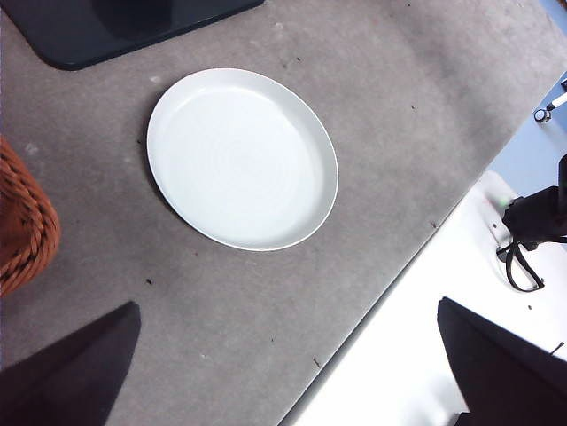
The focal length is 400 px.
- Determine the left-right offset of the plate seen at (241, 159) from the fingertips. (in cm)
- Left by 5 cm
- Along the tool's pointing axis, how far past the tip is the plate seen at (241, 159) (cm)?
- About 28 cm
